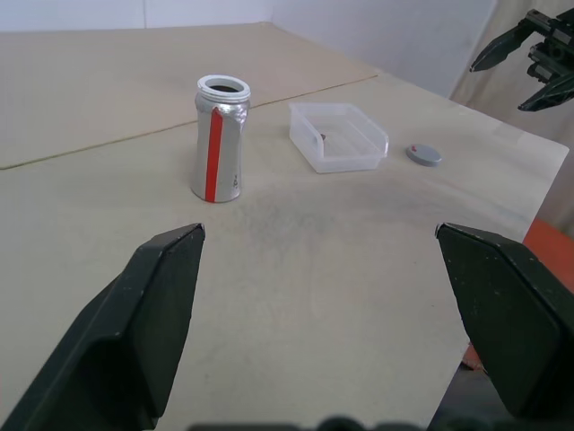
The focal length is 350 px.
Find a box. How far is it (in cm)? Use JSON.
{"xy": [339, 137], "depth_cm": 49.3}
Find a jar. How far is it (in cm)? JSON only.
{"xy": [219, 138], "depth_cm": 30.3}
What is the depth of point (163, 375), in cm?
7.1
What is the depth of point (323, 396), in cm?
21.1
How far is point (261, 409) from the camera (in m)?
0.199
